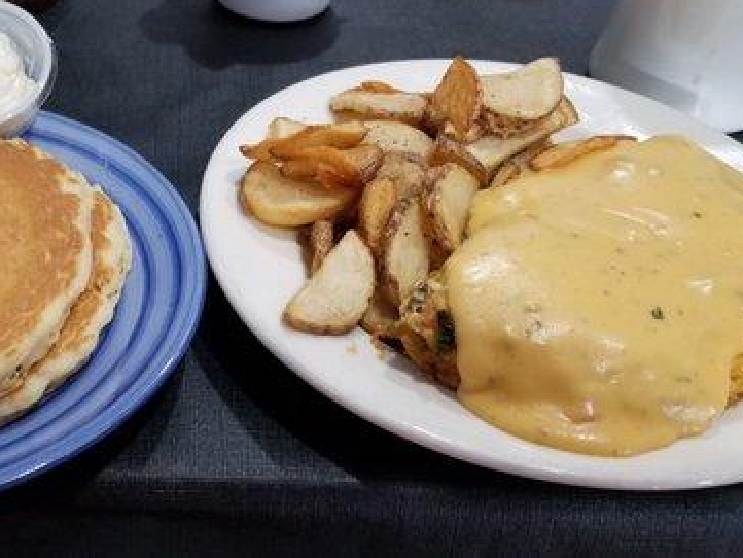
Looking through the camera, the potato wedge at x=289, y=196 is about 20 inches away.
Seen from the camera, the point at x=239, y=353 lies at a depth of 20 inches.
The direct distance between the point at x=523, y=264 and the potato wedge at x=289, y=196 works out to 4 inches.
